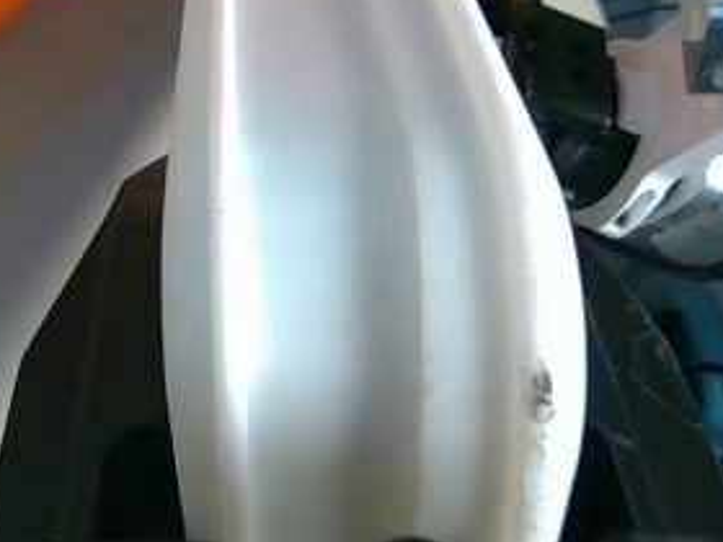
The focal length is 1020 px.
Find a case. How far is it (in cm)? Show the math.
Location: (339, 109)
Opposite edges: (172, 144), (538, 136)
Span in pixels = √((538 − 172)² + (144 − 136)²) = 366 px
True span ≈ 3.1 cm
Distance = focal length × true span ÷ span in pixels = 1020 × 3.1 ÷ 366 = 8.6 cm
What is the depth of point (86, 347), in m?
0.088
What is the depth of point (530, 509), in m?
0.072
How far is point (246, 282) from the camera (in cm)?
8.2
